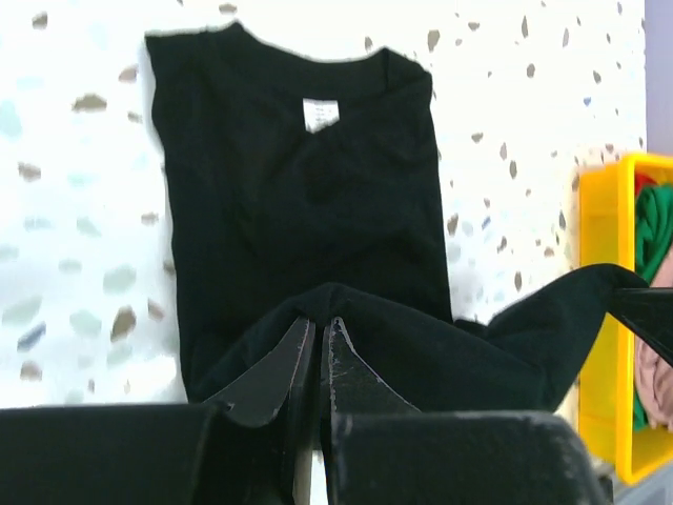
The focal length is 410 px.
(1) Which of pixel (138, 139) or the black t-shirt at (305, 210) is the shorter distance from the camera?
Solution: pixel (138, 139)
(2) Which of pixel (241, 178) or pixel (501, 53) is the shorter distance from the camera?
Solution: pixel (241, 178)
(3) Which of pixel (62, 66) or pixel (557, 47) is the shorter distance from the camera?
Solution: pixel (62, 66)
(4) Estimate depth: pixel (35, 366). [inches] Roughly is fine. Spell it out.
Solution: nine inches
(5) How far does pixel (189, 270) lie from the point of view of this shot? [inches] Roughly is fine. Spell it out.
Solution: ten inches
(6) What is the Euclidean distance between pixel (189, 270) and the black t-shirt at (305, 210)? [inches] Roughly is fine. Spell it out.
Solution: four inches
